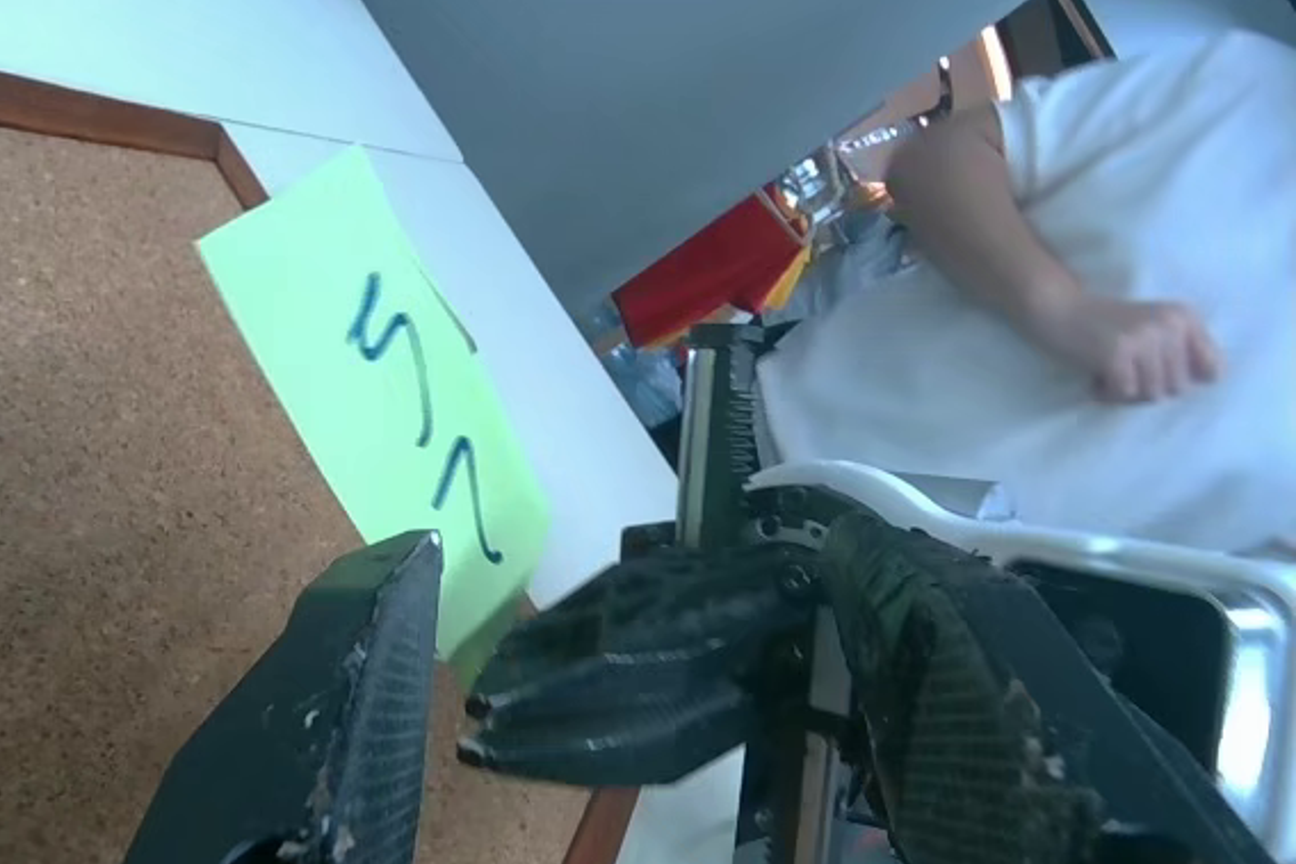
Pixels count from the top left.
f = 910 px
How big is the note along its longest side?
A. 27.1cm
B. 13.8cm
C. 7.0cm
C
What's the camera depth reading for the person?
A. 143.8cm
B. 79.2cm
B
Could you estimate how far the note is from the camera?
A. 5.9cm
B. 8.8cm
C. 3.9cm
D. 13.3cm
D
